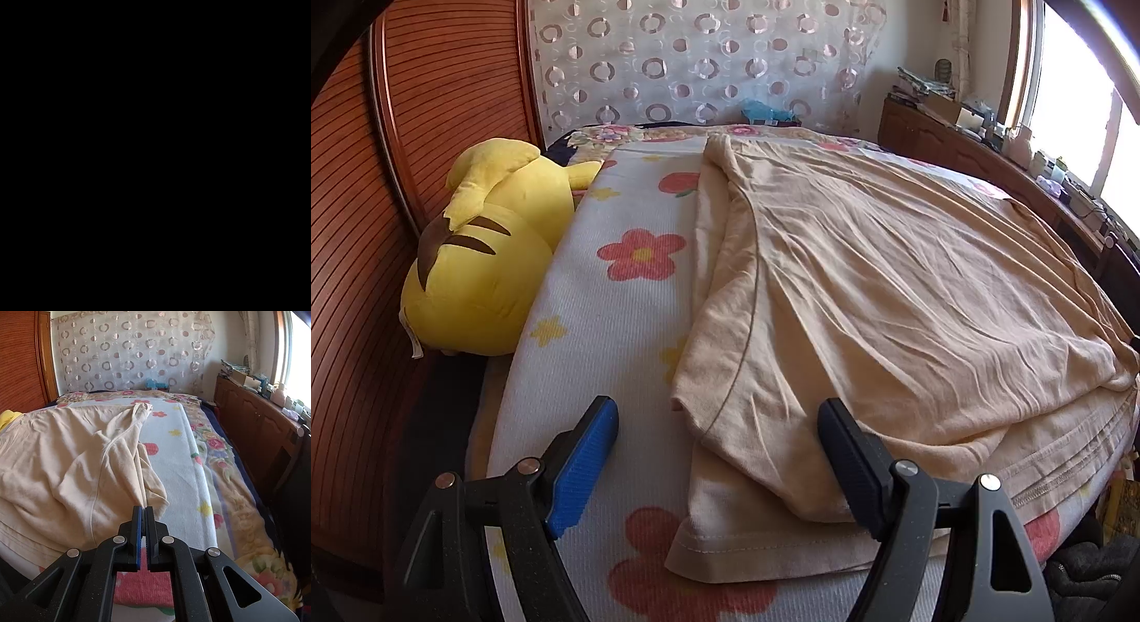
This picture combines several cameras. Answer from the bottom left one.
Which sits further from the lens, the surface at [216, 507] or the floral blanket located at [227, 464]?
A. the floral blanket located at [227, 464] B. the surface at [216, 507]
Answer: A
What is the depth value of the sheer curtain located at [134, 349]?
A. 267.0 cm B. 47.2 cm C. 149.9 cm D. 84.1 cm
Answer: C
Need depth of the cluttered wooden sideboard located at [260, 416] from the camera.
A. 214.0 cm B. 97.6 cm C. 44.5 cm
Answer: B
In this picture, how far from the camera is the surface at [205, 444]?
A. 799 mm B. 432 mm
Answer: A
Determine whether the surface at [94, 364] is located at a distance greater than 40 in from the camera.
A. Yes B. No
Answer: A
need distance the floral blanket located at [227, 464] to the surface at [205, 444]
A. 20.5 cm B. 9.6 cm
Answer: A
